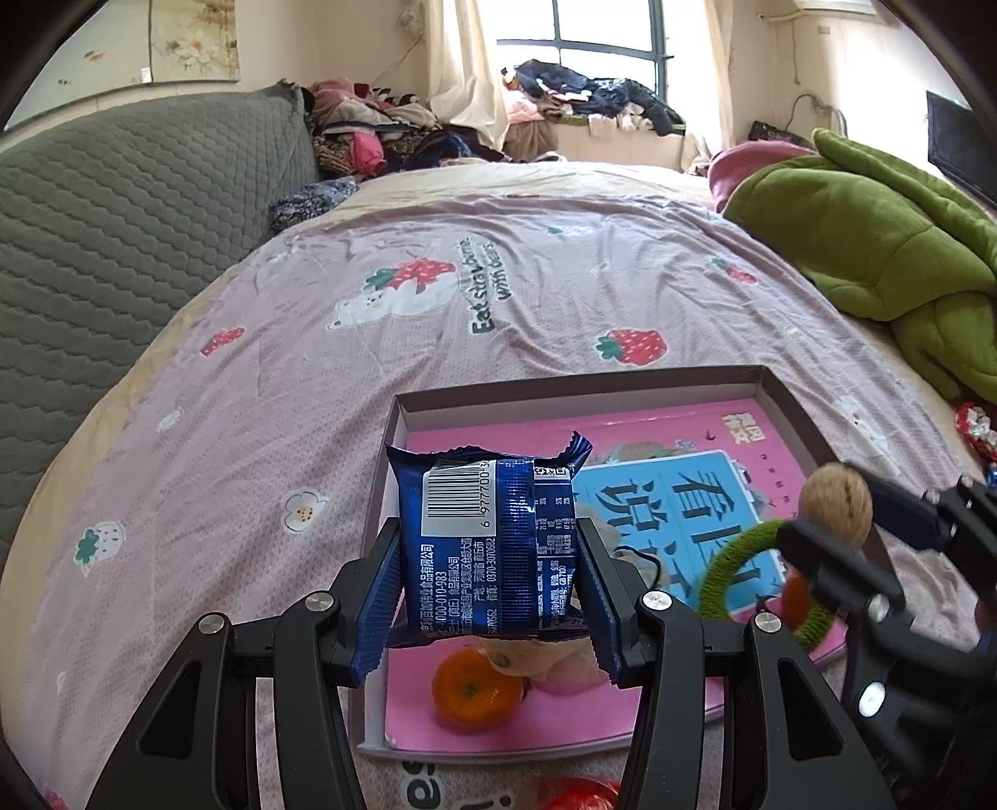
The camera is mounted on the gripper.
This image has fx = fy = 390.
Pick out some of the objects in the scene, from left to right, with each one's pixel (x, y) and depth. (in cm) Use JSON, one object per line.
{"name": "pile of clothes", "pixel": [361, 132], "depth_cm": 124.8}
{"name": "orange tangerine", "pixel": [468, 693], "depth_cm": 12.8}
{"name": "green fuzzy ring", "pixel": [721, 570], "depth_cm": 15.8}
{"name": "pink pillow", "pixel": [730, 167], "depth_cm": 54.4}

